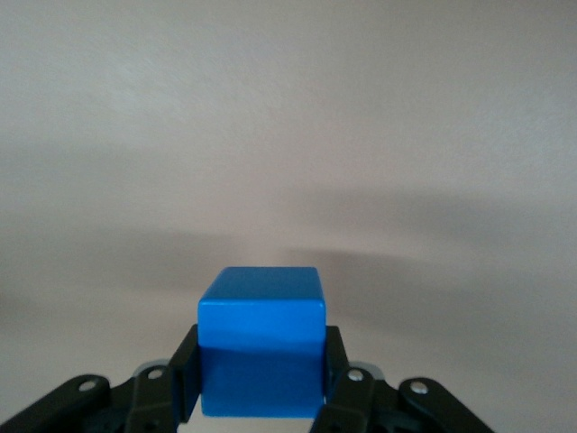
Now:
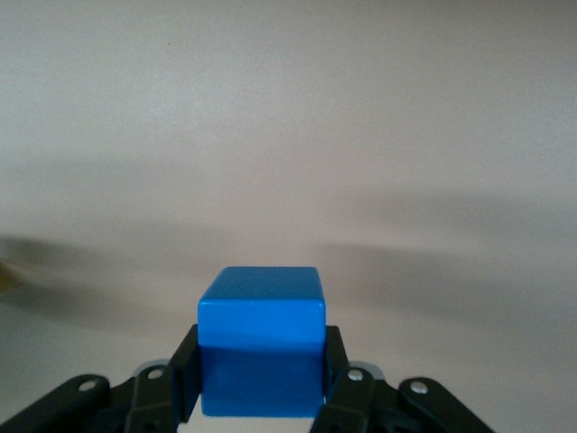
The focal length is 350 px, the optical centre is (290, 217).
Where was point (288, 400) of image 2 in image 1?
moved
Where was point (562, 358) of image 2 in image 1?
[531, 368]
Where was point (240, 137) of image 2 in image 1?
[167, 103]
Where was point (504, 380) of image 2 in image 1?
[470, 393]
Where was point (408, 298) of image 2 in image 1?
[367, 301]
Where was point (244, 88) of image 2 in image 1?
[172, 42]
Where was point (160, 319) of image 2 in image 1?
[69, 327]
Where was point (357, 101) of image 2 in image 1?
[310, 64]
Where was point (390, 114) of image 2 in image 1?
[350, 81]
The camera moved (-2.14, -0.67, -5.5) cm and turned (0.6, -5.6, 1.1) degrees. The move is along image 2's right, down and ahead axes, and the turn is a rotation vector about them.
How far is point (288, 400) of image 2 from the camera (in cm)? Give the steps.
In image 1: it moved, so can't triangulate
Estimated depth: about 13.4 cm
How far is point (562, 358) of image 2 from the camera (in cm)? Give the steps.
In image 1: (531, 368)
Lens distortion: small
Corrected for the turn = (531, 368) rotated by (-0.6, 5.6, -1.1) degrees = (590, 379)
Shift in x = 590 - 562 = 28 px
Pixels from centre = 590 - 290 = 300 px
Depth = (focal length * move right - pixels from centre * move ahead) / shift = (350 * (-2.14) - 300 * (-5.5)) / 28 = (-749 - (-1650)) / 28 = 901 / 28 = 32.2 cm
